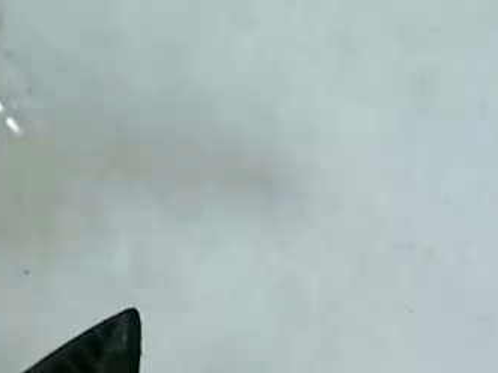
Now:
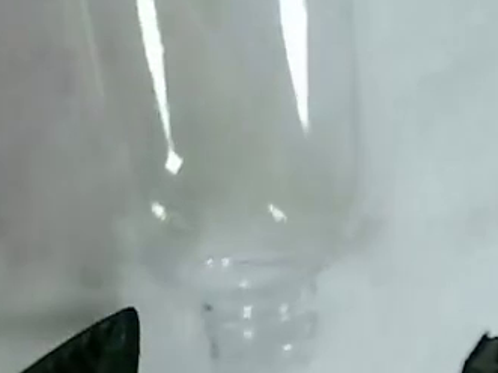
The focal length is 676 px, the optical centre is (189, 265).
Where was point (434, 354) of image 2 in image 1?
[258, 117]
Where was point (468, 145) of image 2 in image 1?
out of view
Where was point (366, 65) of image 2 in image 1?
out of view
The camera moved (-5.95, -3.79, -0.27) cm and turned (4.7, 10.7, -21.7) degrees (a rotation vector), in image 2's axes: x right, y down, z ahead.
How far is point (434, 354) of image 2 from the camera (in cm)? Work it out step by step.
Match in image 1: (258, 117)
Lens distortion: small
With the camera's turn undone = (258, 117) rotated by (-4.7, -10.7, 21.7) degrees = (173, 186)
Disparity in x = 173 - 434 = -261 px
Pixels from centre = 173 - 189 = -16 px
Depth = (focal length · move right - pixels from centre · move ahead) / disparity = (676 · (-5.95) - (-16) · (-0.27)) / (-261) = (-4022.2 - 4.32) / (-261) = -4026.52 / (-261) = 15.4 cm
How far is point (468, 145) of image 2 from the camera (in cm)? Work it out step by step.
Match in image 1: out of view, so can't triangulate
Depth by eye ≈ 14.4 cm
